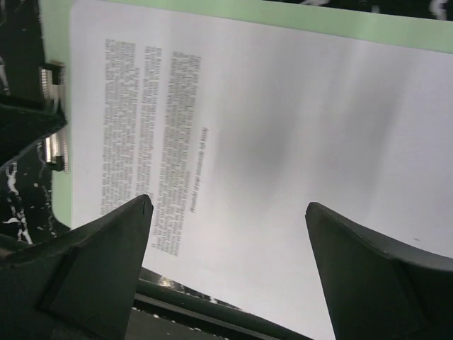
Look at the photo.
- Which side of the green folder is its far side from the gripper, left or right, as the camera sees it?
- right
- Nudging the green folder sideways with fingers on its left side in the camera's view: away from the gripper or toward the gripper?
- away from the gripper
